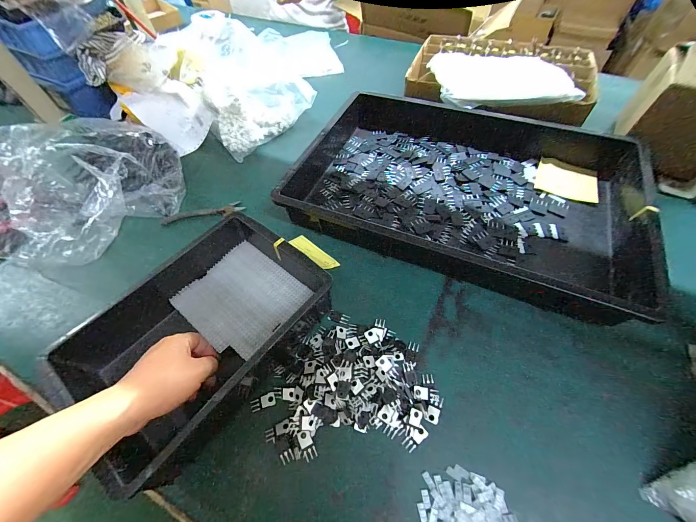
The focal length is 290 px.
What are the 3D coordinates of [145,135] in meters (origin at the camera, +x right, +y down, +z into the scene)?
(-0.414, -0.256, 0.600)

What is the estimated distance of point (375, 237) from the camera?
504 mm

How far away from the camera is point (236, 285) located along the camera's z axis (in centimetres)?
43.3

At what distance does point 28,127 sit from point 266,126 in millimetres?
407

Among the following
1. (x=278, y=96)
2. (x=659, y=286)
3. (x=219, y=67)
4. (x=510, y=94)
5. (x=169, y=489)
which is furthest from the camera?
(x=219, y=67)

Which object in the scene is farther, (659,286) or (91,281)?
(91,281)

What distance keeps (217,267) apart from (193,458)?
0.246m

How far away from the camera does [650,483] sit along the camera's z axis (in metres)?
0.317

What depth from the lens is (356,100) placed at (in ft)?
2.148

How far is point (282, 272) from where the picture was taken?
44.4 centimetres

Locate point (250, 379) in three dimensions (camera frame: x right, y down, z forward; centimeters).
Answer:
(-12.7, 15.4, 38.3)

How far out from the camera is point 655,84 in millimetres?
560

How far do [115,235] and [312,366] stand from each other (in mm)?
446

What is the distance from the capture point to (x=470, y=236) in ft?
1.604

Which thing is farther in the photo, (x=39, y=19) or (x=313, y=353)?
(x=39, y=19)

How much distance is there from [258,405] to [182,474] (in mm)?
103

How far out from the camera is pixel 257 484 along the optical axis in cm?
32.9

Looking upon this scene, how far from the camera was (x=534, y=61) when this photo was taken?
68.9 centimetres

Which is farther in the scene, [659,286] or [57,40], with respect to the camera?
[57,40]

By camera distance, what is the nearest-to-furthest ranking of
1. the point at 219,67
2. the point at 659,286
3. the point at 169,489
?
the point at 169,489
the point at 659,286
the point at 219,67

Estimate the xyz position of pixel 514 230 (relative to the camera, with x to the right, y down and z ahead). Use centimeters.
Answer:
(28.2, -5.2, 49.6)

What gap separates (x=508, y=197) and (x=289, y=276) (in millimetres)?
423

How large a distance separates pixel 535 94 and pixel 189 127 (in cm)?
75.9
